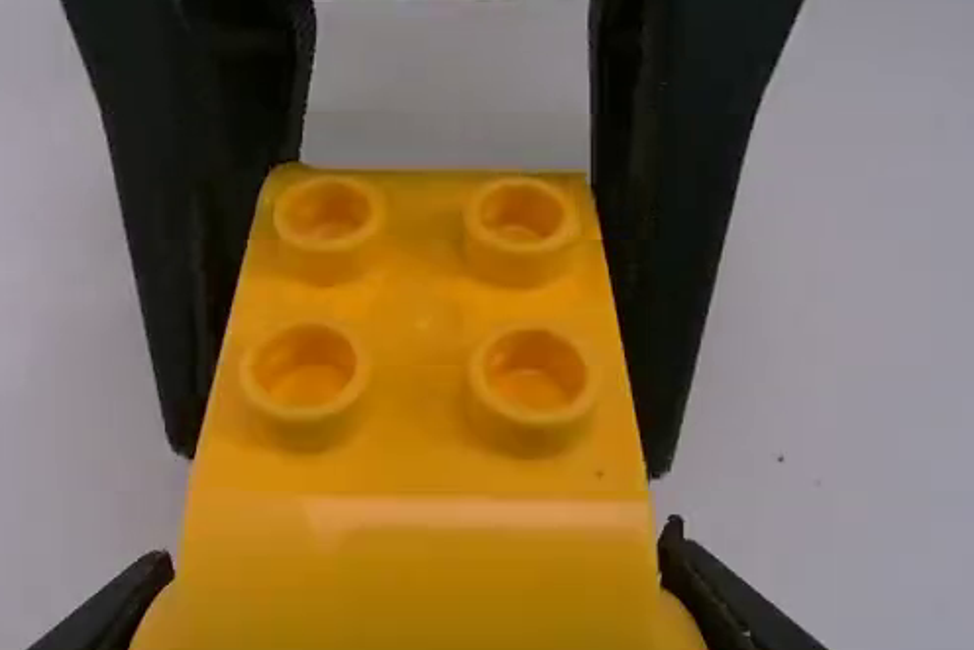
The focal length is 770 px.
In the gripper's frame, where vertically is the yellow block located at <417, 586> compared with the gripper's line of pointing? Answer in a sentence. In the wrist view, the vertical jog that puts the tool tip in line with the yellow block located at <417, 586> is 1.2 inches up.
what depth is the yellow block located at <417, 586> at
Answer in a sentence. Seen from the camera, the yellow block located at <417, 586> lies at a depth of 2.1 inches.
